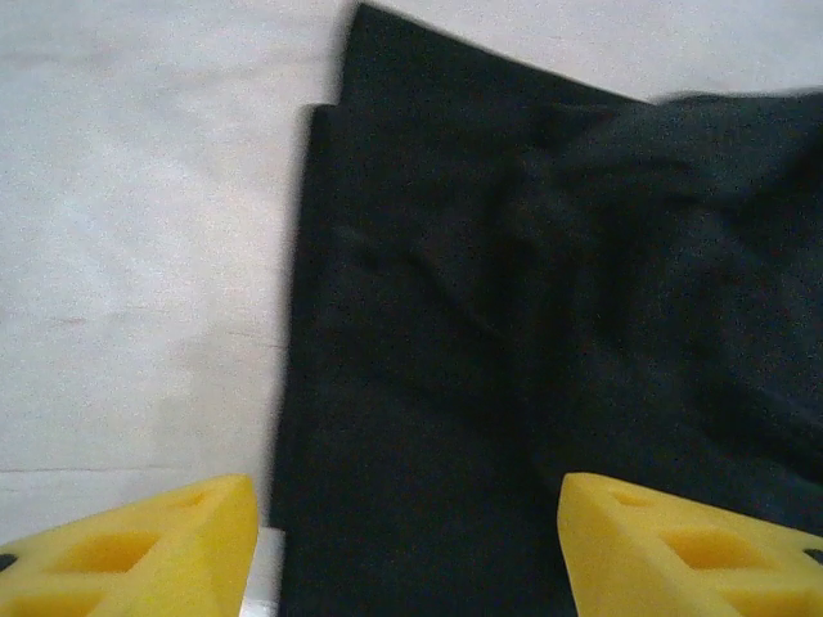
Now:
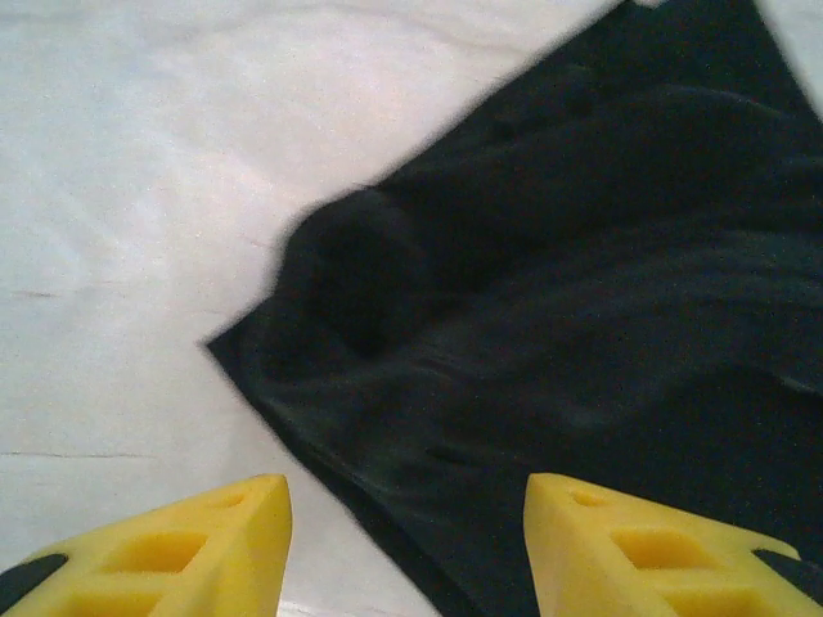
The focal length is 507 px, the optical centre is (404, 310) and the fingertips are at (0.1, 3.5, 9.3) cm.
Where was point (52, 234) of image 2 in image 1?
[87, 264]
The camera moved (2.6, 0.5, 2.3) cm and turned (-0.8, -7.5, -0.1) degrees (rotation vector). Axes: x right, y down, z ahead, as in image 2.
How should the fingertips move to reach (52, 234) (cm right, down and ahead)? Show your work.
Same point in image 1: (87, 264)
Lens distortion: small
Corrected for the turn = (87, 264) rotated by (0.8, 7.5, 0.1) degrees = (173, 260)
Parallax in x = 173 − 52 = 121 px
Pixels from centre = 173 − 404 = -231 px
Depth = (focal length × move right − pixels from centre × move ahead) ÷ parallax = (507 × 2.6 − (-231) × 2.3) ÷ 121 = (1318.2 − (-531.3)) ÷ 121 = 1849.5 ÷ 121 = 15.3 cm
Right of the camera ≈ -10.8 cm
Down from the camera ≈ -2.3 cm
From the fingertips = (right, down, depth) − fingertips = (-10.8, -2.3, 15.3) − (0.1, 3.5, 9.3) = (-10.9, -5.8, 6.0) cm
If I closed now, would that point be between the fingertips? no
